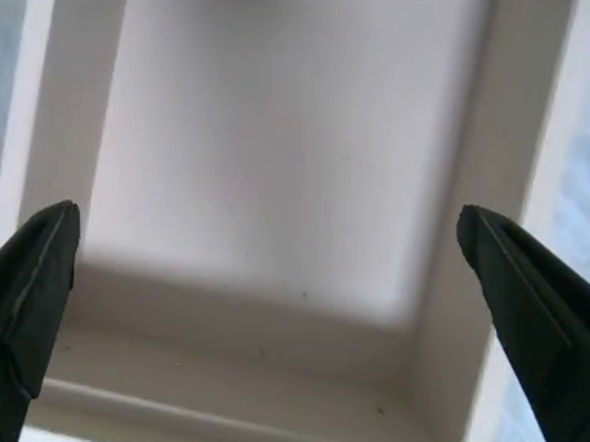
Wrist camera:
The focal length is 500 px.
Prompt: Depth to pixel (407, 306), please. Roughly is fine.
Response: 45 cm

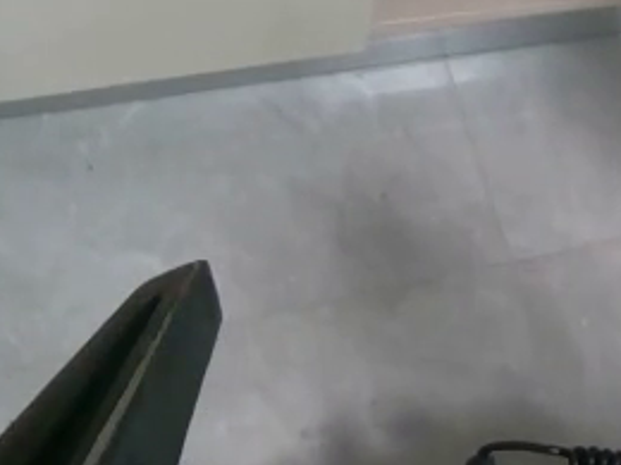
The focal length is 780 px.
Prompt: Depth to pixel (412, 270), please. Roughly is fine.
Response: 84 cm

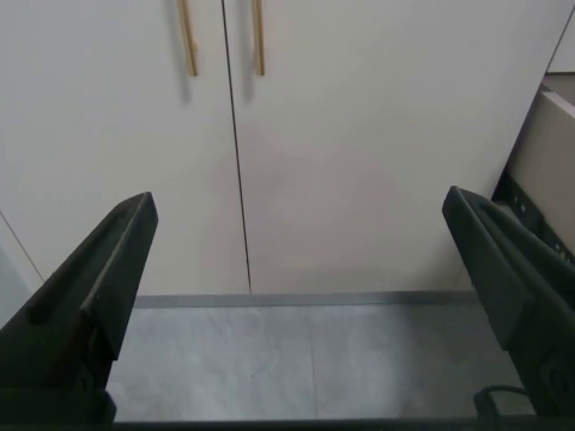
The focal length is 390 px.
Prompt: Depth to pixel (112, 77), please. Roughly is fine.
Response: 47 cm

